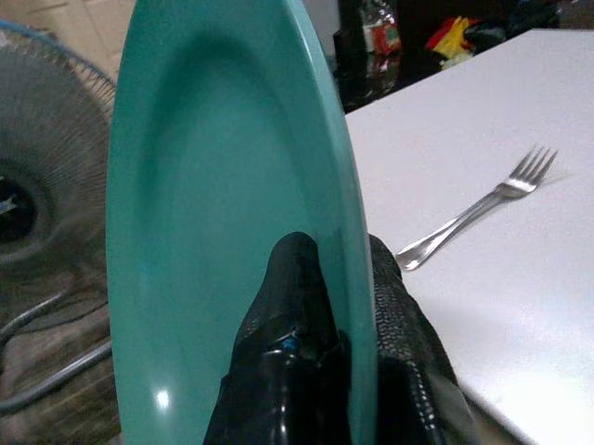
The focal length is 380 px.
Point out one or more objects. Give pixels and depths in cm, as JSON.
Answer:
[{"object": "fork", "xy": [477, 209], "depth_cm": 34.5}]

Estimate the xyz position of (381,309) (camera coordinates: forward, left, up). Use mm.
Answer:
(66, -15, -16)

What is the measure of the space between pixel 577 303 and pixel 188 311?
25.3 centimetres

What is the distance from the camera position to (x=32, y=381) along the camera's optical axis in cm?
61.6

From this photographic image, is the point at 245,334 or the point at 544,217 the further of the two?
the point at 544,217

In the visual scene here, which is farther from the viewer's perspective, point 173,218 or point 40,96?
point 40,96

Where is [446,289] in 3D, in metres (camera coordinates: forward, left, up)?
(0.285, -0.113, -0.055)

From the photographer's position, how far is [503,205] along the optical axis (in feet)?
1.127

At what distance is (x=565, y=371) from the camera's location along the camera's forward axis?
0.721 ft

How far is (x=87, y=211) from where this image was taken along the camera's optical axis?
58.4cm

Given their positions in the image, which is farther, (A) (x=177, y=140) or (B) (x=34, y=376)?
(B) (x=34, y=376)

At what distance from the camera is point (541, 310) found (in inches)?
10.04

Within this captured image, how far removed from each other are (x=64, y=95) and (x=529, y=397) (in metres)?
0.580

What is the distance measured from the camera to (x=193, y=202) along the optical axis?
158 mm

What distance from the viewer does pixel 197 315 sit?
6.64 inches

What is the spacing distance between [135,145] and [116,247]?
60 millimetres

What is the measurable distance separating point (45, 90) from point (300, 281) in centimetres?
54.9

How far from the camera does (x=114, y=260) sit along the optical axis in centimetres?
20.4
